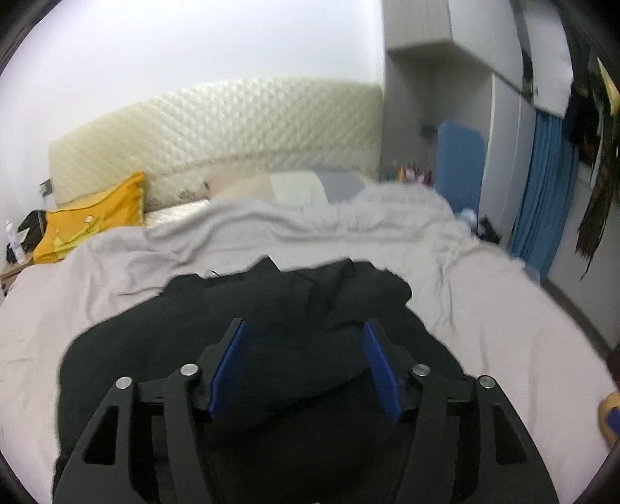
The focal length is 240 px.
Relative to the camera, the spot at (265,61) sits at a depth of 78.8 cm.
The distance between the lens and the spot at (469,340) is 32.8 cm.
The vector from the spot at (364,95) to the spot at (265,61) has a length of 49.7 cm.
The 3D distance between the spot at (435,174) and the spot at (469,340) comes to 75.4 cm.
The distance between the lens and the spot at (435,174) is 83.6 cm.
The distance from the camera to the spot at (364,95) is 92.6 cm.
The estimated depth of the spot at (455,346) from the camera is 32.5 cm.
